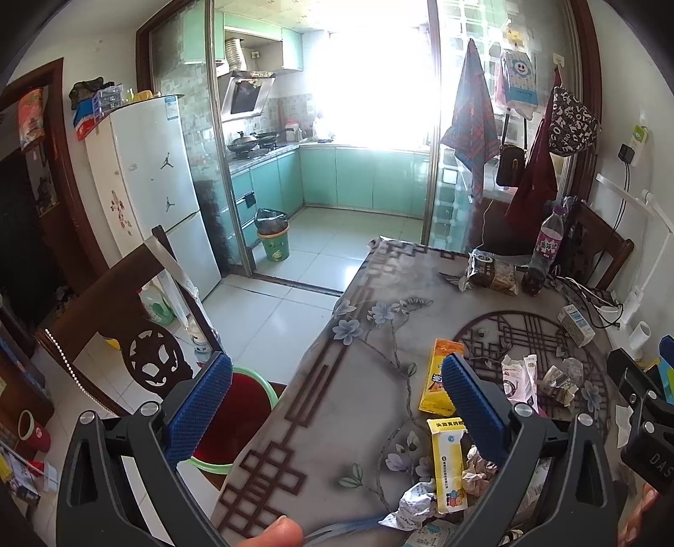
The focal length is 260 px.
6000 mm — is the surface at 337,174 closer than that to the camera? yes
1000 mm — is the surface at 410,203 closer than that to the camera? no
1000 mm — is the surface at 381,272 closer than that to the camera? yes
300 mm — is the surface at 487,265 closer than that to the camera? no
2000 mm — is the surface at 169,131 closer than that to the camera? yes
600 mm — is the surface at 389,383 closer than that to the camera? yes
